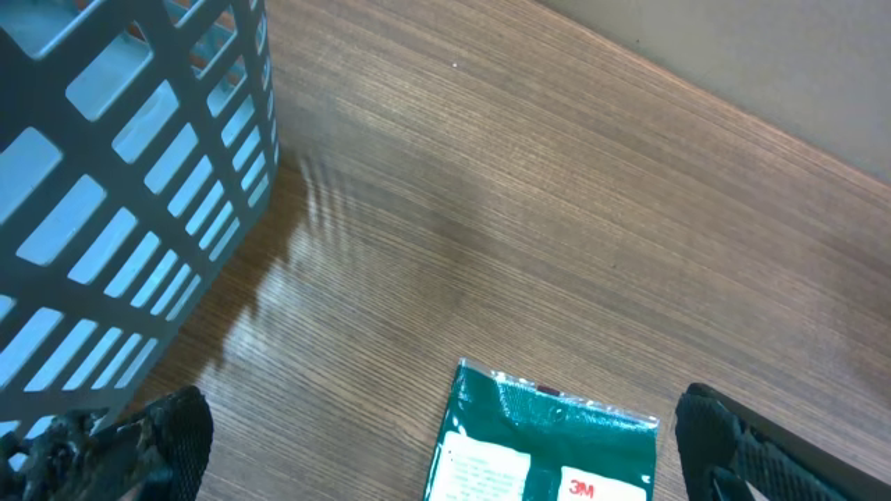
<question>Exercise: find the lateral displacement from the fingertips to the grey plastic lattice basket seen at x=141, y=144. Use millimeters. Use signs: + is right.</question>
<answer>-98</answer>
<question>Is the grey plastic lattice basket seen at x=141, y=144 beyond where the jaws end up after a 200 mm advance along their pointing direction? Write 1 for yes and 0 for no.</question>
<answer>0</answer>
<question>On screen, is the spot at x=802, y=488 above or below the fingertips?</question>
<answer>below</answer>
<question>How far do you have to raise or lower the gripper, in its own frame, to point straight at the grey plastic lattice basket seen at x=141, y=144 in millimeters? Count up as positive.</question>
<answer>+40</answer>
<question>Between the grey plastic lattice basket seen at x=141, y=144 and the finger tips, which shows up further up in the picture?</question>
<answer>the grey plastic lattice basket seen at x=141, y=144</answer>
